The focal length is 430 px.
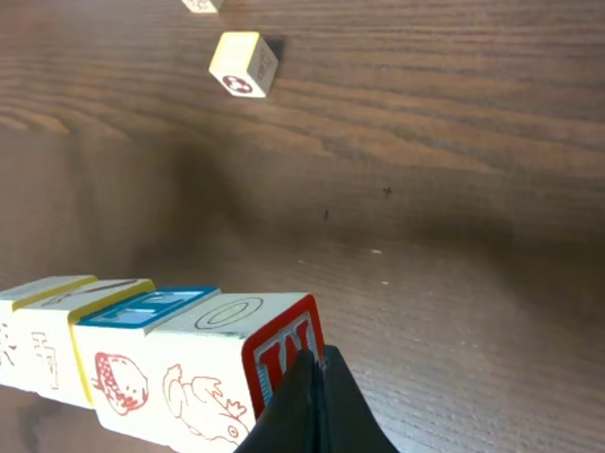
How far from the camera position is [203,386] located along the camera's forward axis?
3.57 inches

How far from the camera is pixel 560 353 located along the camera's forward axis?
0.19m

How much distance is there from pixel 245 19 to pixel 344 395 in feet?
1.09

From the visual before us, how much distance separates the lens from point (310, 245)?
256 millimetres

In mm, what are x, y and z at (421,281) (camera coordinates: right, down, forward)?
(62, 29, 223)

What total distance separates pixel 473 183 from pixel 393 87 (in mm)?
81

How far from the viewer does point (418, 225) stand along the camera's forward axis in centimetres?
23.2

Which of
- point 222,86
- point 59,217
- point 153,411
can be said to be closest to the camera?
point 153,411

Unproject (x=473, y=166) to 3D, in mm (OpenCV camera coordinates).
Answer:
(92, -32, 229)

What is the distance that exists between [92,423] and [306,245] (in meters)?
0.19

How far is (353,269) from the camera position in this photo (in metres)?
0.24

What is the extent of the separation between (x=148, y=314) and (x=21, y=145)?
39.3cm

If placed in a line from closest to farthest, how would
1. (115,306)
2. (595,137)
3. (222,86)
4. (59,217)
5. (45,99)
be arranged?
(115,306) → (595,137) → (222,86) → (59,217) → (45,99)

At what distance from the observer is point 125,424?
107 mm

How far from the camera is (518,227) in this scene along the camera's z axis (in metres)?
0.21

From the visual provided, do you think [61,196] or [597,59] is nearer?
[597,59]

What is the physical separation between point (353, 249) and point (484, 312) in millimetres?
76

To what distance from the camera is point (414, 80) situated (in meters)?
0.26

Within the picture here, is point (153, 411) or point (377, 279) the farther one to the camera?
point (377, 279)

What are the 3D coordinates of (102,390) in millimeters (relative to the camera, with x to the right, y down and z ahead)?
(-51, 42, 109)

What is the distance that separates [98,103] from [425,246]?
1.035 ft

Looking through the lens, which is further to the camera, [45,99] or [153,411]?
[45,99]

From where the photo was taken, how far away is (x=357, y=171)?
0.843ft
